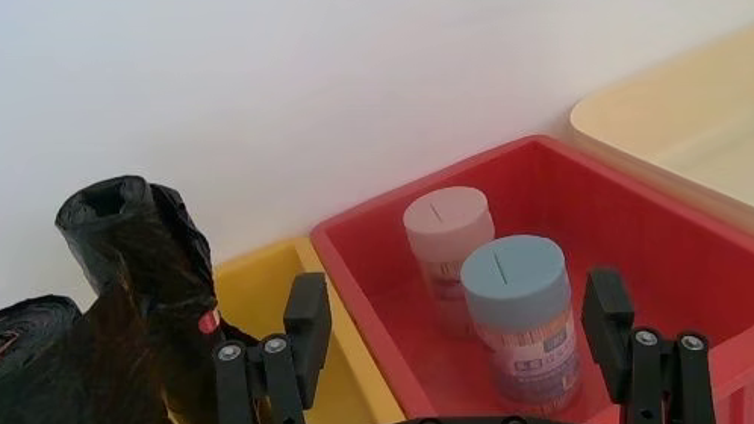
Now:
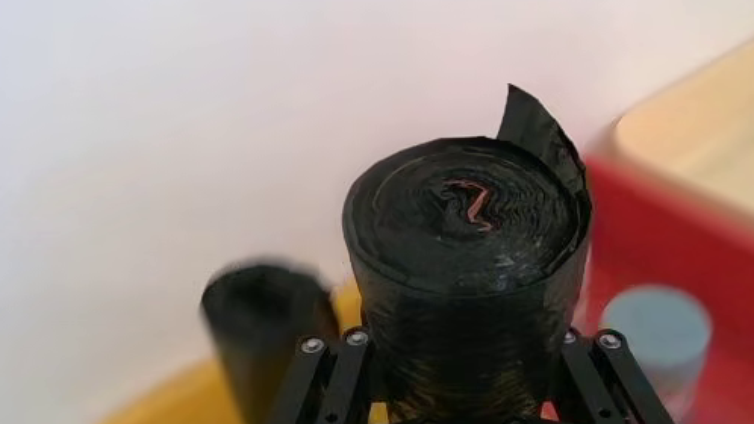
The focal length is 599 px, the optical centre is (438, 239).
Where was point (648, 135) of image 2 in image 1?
[614, 121]
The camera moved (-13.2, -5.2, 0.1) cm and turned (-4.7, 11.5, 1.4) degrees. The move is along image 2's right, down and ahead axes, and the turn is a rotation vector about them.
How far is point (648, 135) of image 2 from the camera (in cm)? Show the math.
In image 1: (614, 121)
Lens distortion: small
With the camera's turn undone = (614, 121) rotated by (4.7, -11.5, -1.4) degrees = (488, 71)
Parallax in x = 488 - 648 = -160 px
Pixels from centre = 488 - 438 = 50 px
Depth = (focal length · move right - pixels from centre · move ahead) / parallax = (599 · (-13.2) - 50 · 0.1) / (-160) = (-7906.8 - 5) / (-160) = -7911.8 / (-160) = 49.4 cm
